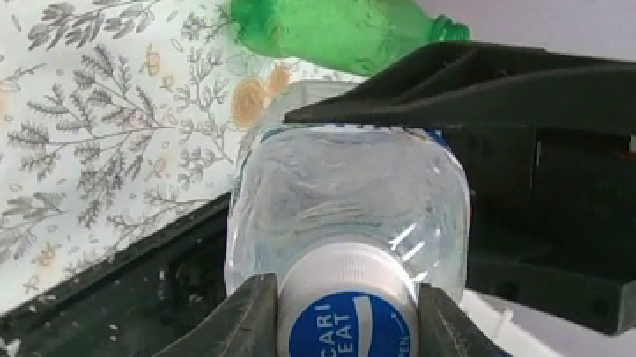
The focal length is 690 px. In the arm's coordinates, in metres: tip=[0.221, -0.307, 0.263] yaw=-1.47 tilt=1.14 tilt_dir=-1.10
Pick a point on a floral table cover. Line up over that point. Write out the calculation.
Floral table cover: at (27, 99)
Going straight down, the gripper lands: left of the picture
Offset right in the picture ≈ 0.113 m
Offset up in the picture ≈ -0.036 m
Picture right, in the arm's axes = (cos(yaw), sin(yaw)) = (cos(-1.47), sin(-1.47)) = (0.101, -0.995)
Picture up, in the arm's axes = (-sin(yaw), cos(yaw)) = (0.995, 0.101)
Move = offset right * picture right + offset up * picture up = 0.113 * (0.101, -0.995) + (-0.036) * (0.995, 0.101) = (-0.024, -0.116) m
Target = tip + move = (0.221, -0.307) + (-0.024, -0.116) = (0.197, -0.423) m
Length of the move = sqrt((-0.024)^2 + (-0.116)^2) = 0.118 m
Already lined up (within 0.02 m)? 0.118 >= 0.02, so no
